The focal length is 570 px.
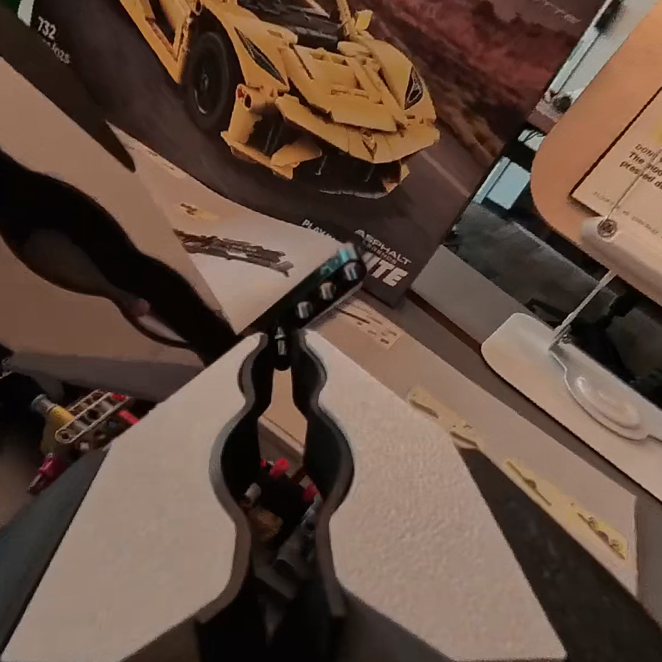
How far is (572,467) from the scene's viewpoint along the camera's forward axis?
0.419 meters

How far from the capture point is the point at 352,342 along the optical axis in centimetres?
40.2

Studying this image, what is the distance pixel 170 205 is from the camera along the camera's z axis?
0.438 metres

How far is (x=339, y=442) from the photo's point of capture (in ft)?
0.315

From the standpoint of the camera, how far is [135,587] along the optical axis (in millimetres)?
67

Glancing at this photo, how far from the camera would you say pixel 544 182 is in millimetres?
444

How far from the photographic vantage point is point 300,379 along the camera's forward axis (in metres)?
0.128

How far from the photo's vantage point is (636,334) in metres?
2.905

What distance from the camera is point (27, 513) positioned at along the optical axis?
7.8 cm
